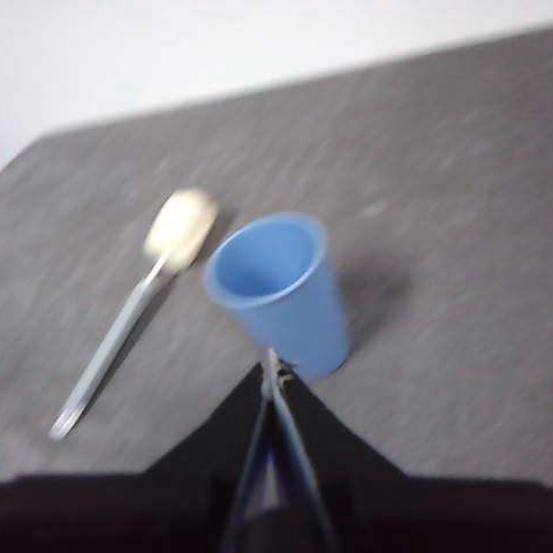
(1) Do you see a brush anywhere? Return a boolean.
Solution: True
